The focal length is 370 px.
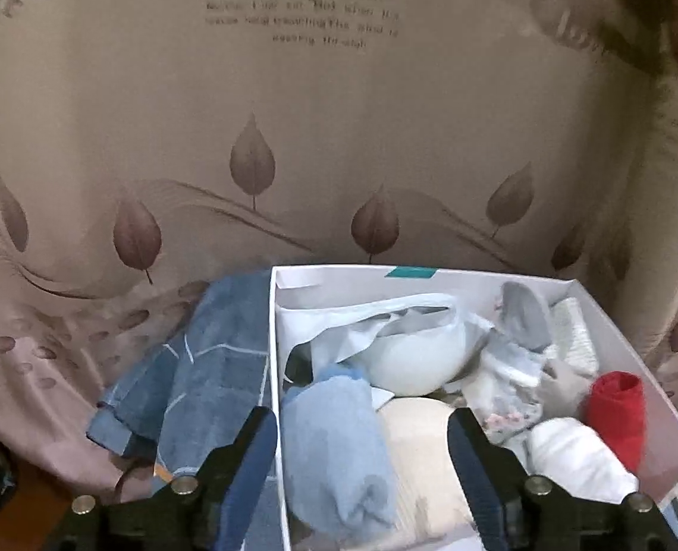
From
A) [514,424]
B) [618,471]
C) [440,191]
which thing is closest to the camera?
[618,471]

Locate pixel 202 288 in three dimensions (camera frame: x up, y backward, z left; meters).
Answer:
(-0.014, -0.460, 0.181)

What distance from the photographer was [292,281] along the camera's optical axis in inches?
10.38

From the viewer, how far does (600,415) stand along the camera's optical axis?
19.7 centimetres

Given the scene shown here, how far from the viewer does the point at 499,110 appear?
0.313m

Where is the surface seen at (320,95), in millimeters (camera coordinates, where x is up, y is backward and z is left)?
(176, -326, 20)

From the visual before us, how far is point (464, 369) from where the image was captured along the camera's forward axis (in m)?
0.247

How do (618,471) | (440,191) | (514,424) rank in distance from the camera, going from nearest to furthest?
(618,471) < (514,424) < (440,191)

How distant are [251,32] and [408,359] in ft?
1.030

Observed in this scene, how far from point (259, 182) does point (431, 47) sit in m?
0.231

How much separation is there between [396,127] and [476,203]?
0.130m

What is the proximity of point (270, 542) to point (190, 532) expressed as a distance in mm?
183

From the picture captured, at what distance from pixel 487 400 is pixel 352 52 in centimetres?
31.4

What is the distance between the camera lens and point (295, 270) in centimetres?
26.2

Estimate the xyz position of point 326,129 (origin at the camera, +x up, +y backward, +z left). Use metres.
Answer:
(0.149, -0.352, 0.014)

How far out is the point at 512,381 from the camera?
0.718ft

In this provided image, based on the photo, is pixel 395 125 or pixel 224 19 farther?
pixel 395 125

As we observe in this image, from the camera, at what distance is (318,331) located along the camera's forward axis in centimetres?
20.9

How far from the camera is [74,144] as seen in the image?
283 millimetres

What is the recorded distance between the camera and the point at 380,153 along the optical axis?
1.200 feet

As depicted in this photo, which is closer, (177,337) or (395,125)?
(395,125)

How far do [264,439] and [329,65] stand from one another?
322 millimetres

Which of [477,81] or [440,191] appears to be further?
[440,191]
